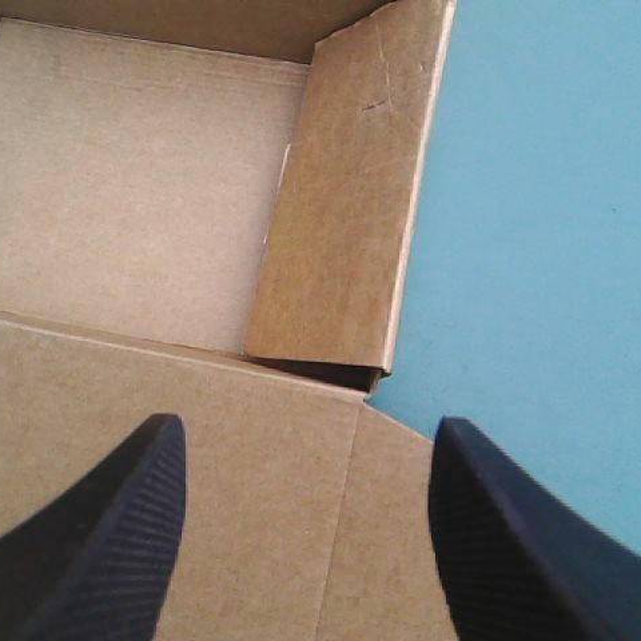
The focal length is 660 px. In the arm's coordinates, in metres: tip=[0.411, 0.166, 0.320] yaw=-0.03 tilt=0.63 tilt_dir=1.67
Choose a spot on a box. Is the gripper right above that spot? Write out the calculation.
Box: pixel (146, 203)
Going straight down, the gripper lands at: (340, 465)
Error right in the image ≈ -0.108 m
Error up in the image ≈ 0.140 m
Image right, in the arm's axes = (cos(yaw), sin(yaw)) = (cos(-0.03), sin(-0.03)) = (1.000, -0.030)
Image up, in the arm's axes = (-sin(yaw), cos(yaw)) = (0.030, 1.000)
Move = error right · image right + error up · image up = -0.108 · (1.000, -0.030) + 0.140 · (0.030, 1.000) = (-0.104, 0.143) m
Goal = tip + move = (0.411, 0.166) + (-0.104, 0.143) = (0.307, 0.309) m
Length of the move = √((-0.104)² + 0.143²) = 0.177 m
Lined up (within 0.02 m)? 0.177 ≥ 0.02, so no
